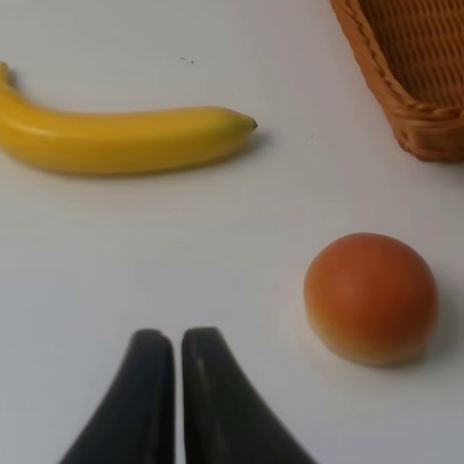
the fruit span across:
6.5 centimetres
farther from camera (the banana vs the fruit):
The banana
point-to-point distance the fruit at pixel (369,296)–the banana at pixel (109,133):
18.0 centimetres
